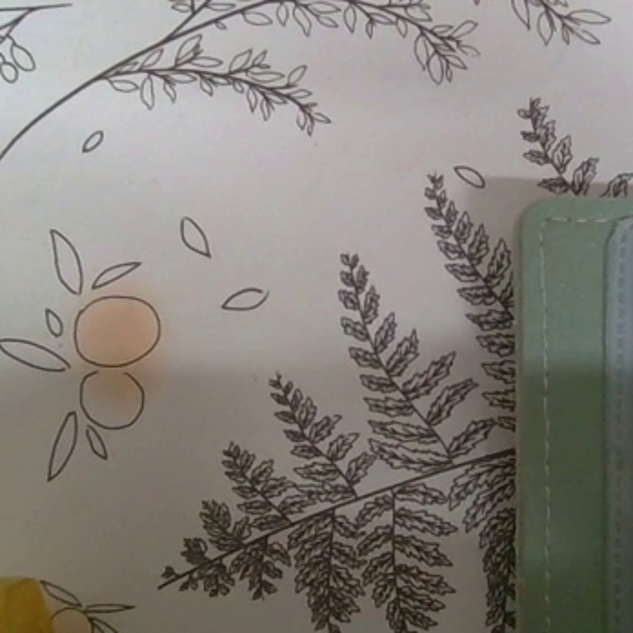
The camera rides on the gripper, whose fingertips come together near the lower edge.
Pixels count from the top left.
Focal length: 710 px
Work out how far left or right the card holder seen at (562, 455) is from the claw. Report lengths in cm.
right 2.3 cm
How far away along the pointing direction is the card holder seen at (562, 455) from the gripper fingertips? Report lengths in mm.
around 12 mm
